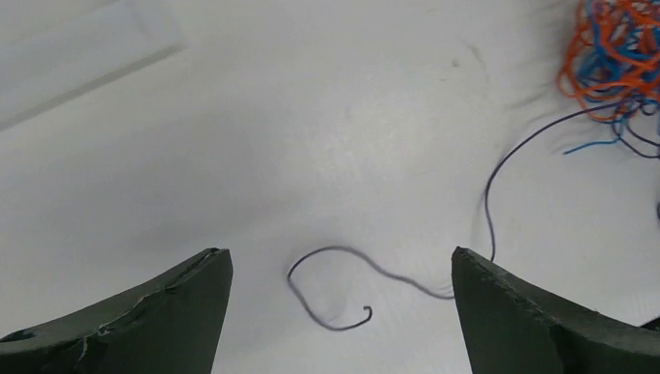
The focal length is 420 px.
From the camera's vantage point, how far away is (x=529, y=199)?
11.14 inches

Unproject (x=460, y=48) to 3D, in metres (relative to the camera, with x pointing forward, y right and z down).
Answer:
(0.269, 0.084, -0.088)

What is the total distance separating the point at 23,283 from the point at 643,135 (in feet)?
1.36

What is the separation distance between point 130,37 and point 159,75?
0.078ft

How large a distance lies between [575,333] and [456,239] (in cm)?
21.0

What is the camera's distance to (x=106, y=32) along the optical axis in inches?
9.09

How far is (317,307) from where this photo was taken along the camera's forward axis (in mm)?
267

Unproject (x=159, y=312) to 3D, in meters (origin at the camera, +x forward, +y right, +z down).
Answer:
(0.094, -0.038, 0.028)

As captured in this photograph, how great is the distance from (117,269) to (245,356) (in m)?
0.09

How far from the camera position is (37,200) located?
0.24 metres

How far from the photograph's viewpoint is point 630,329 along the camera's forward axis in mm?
74

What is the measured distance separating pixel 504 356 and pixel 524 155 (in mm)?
213

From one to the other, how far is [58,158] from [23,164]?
18mm

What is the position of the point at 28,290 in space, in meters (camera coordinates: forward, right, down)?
(0.242, -0.174, 0.060)

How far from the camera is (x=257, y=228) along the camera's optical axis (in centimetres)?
25.8

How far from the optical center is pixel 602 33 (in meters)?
0.25

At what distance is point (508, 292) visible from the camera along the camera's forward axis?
97 millimetres

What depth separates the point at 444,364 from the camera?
0.927 feet

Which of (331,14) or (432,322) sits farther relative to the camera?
(432,322)

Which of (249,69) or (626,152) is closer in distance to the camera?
(249,69)
